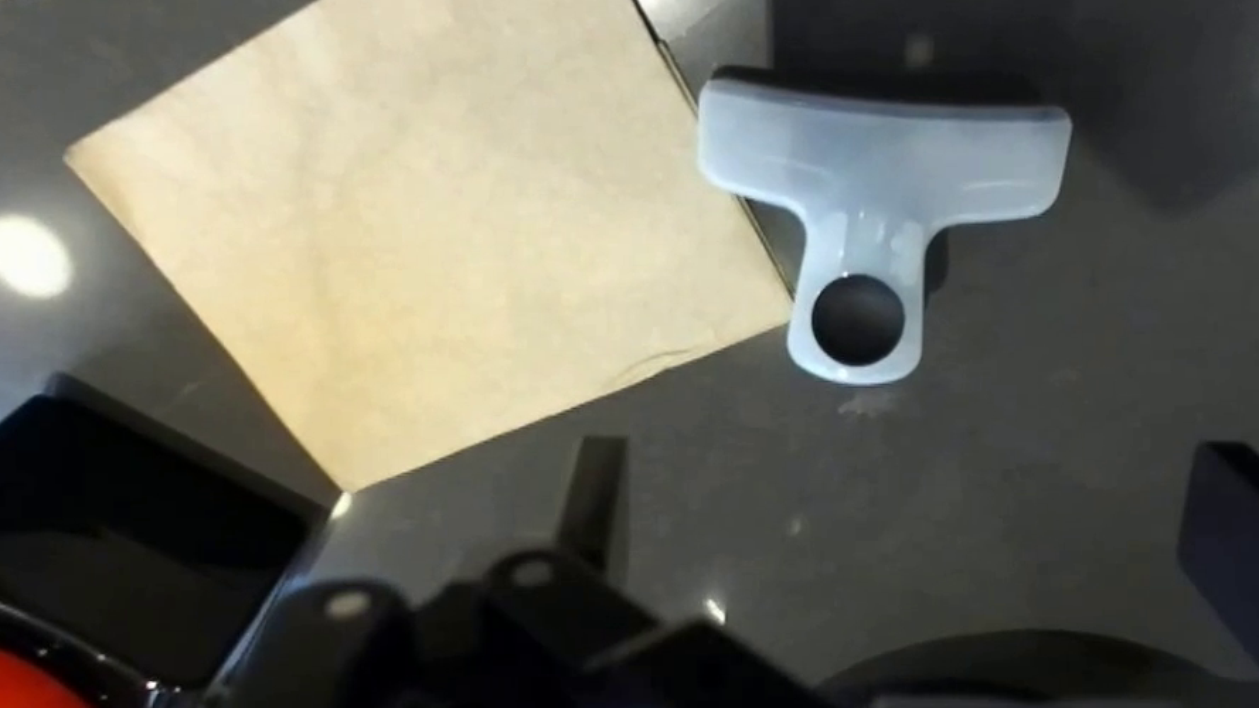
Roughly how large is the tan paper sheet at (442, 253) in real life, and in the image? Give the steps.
Real span ~ 13.1 cm
Endpoints: (310, 5), (531, 420)
Span in pixels = sqrt((531 - 310)**2 + (420 - 5)**2) = 470 px
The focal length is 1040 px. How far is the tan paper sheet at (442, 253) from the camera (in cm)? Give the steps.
Depth = focal length * real span / span in pixels = 1040 * 13.1 / 470 = 29.0 cm
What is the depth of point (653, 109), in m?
0.269
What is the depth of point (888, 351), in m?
0.243
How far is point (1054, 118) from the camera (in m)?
0.241
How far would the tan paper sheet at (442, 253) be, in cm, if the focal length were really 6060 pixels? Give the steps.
Depth = focal length * real span / span in pixels = 6060 * 13.1 / 470 = 168.9 cm
